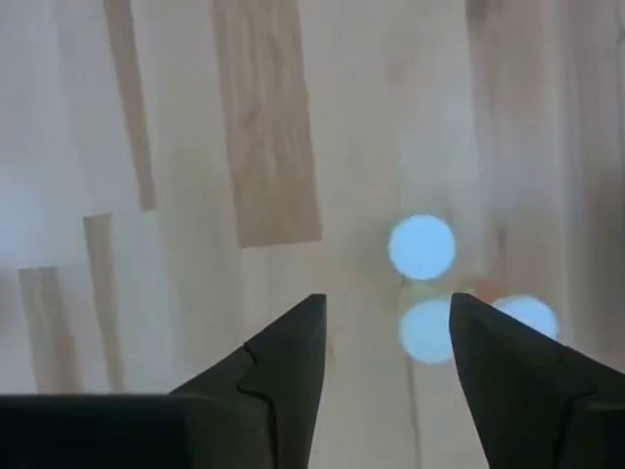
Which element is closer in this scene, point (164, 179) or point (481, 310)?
point (481, 310)

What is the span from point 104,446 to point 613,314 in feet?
0.837

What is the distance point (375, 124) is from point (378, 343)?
12.0 centimetres

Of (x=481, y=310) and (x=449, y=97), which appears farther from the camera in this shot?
(x=449, y=97)

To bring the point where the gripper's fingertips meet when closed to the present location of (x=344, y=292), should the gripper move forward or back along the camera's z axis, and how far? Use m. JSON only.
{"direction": "forward", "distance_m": 0.127}

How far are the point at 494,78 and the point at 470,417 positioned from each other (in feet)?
0.610

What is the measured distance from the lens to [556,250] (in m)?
0.217

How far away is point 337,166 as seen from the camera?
23.0 cm

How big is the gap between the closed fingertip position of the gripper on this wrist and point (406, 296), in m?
0.127

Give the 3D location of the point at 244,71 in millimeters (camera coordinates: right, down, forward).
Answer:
(-36, -88, 233)

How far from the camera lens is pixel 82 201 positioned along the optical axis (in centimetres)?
25.1

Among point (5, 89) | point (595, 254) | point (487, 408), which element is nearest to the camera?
point (487, 408)

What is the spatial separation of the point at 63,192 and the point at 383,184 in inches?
7.11

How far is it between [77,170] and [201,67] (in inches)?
3.58

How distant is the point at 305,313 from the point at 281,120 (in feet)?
0.530

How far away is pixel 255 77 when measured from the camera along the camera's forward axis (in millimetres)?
233

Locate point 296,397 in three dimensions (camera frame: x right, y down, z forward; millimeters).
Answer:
(-3, 28, 73)

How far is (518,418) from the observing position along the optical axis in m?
0.069

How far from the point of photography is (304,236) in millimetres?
235

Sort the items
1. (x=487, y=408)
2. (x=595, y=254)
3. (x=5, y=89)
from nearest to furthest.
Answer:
1. (x=487, y=408)
2. (x=595, y=254)
3. (x=5, y=89)

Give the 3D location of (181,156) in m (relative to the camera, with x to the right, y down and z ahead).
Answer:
(-0.072, -0.043, 0.241)

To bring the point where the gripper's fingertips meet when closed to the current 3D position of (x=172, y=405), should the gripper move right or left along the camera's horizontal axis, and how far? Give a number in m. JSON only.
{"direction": "left", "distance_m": 0.032}

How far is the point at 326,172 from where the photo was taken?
9.09 inches

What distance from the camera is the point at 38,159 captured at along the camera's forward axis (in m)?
0.252

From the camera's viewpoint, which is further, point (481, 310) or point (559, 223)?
point (559, 223)

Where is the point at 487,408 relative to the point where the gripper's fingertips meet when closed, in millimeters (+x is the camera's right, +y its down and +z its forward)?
(14, 16, -26)

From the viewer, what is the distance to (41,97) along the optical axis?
0.820 feet
